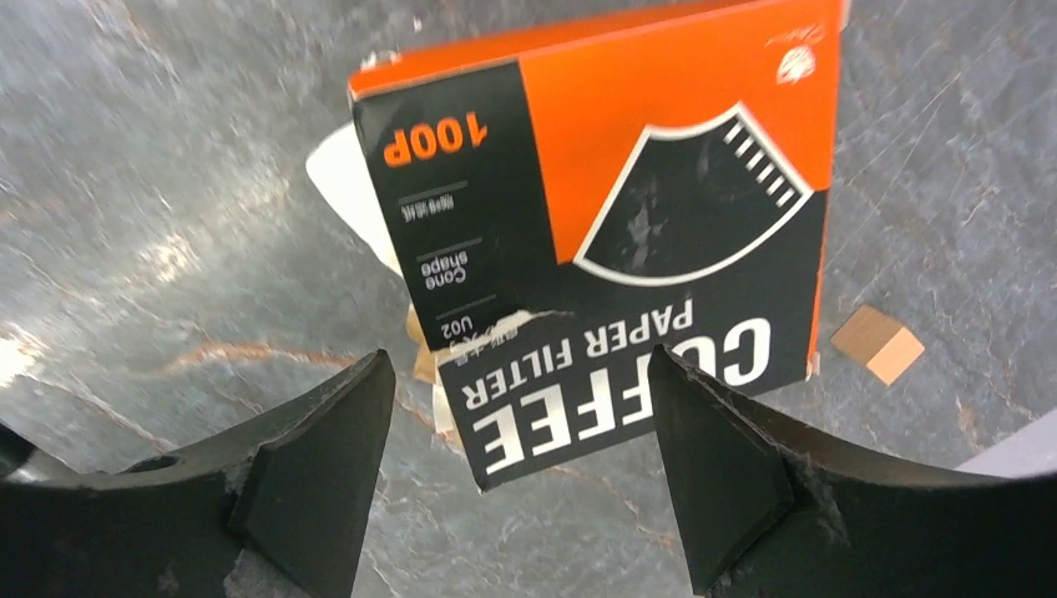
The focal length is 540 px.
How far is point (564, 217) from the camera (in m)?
0.15
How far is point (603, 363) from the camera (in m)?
0.17
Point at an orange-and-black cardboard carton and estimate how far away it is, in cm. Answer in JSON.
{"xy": [600, 150], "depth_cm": 14.1}
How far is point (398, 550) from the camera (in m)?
0.26
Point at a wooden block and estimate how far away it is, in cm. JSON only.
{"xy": [871, 339], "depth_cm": 25.9}
